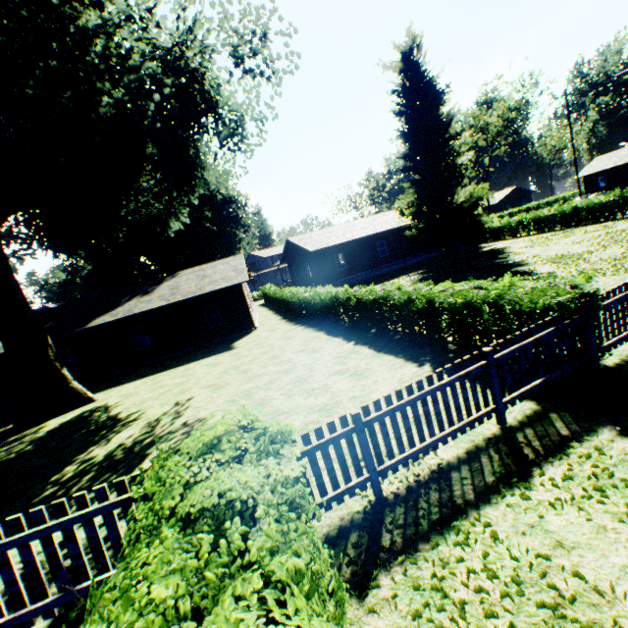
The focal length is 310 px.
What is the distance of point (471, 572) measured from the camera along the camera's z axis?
3283 mm

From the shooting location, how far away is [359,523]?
427 cm

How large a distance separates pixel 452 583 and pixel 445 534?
22.4 inches

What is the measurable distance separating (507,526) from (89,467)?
381 inches

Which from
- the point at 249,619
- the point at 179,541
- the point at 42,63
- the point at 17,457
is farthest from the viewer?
the point at 17,457

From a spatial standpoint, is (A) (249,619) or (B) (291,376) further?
(B) (291,376)

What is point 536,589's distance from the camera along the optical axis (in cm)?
299

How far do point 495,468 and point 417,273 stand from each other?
24.8 m

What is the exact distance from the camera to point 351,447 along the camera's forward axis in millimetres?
4488

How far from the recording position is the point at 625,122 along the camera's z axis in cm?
7650

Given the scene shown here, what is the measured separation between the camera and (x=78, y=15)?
8.86m

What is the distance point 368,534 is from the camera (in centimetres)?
406

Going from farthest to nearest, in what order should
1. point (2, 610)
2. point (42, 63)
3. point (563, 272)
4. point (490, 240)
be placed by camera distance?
point (490, 240) > point (563, 272) > point (42, 63) > point (2, 610)

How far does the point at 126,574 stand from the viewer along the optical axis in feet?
6.52

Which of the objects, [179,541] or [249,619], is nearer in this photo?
[249,619]

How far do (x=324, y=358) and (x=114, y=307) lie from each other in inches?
694

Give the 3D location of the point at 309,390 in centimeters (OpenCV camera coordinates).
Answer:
(-13, 224, 924)

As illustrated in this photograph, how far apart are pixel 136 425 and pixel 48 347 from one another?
877cm

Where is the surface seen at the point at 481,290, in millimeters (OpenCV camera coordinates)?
(4102, -565, 7699)

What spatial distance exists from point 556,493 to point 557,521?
0.44 meters

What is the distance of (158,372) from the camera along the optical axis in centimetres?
1806

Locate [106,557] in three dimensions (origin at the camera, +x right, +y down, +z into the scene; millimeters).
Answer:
(-2334, 2742, 3531)

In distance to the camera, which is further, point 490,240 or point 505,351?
point 490,240
